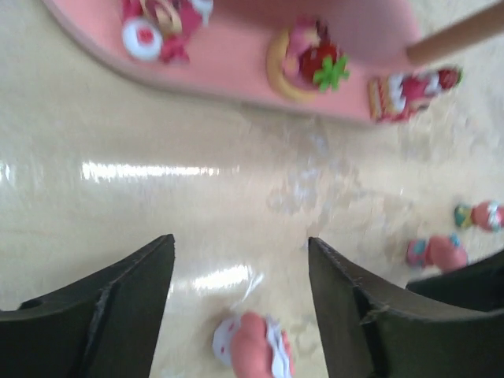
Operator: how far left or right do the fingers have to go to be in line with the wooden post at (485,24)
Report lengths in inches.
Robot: Right by 8.9 in
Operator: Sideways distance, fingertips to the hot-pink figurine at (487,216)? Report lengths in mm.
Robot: Right by 318 mm
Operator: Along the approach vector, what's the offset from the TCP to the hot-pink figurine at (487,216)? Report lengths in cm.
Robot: ~16.3 cm
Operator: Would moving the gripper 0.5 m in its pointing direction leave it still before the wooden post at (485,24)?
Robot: No
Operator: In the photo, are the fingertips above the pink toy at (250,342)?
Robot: Yes
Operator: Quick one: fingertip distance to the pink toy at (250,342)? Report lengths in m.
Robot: ~0.091 m
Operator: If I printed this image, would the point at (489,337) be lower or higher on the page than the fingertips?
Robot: Lower
